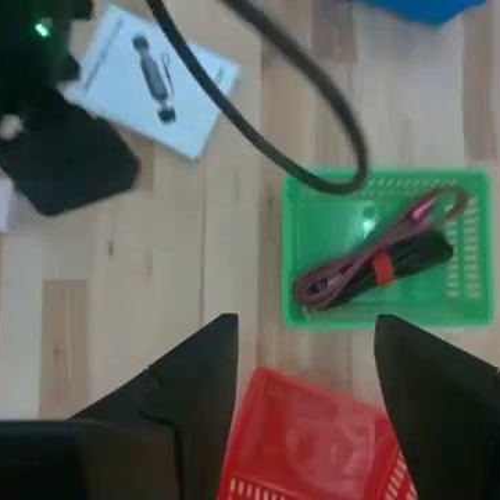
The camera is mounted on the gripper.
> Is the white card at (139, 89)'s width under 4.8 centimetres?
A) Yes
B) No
B
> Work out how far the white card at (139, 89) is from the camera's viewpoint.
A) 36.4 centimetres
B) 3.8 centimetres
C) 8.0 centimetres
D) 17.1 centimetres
A
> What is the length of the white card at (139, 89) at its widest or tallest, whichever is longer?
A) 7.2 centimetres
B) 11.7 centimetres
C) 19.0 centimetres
B
